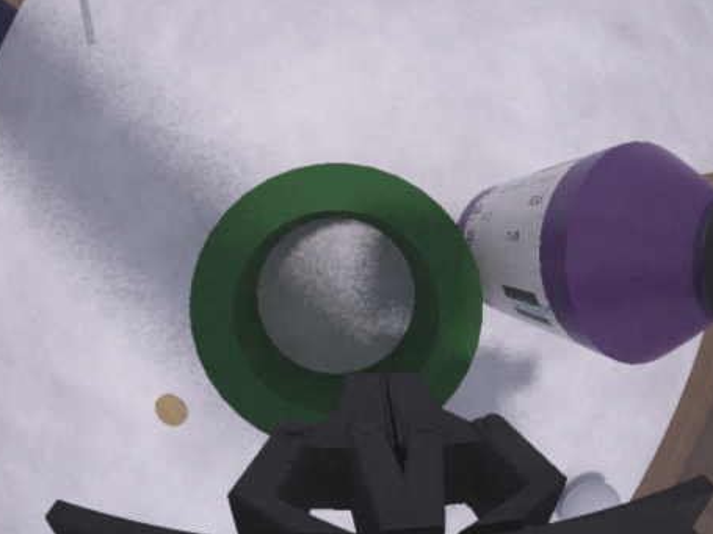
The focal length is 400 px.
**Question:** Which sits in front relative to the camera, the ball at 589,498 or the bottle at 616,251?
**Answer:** The bottle is closer.

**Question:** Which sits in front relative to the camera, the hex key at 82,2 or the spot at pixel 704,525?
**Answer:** The hex key at 82,2 is closer.

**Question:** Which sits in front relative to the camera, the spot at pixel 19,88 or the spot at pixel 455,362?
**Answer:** The spot at pixel 455,362 is closer.

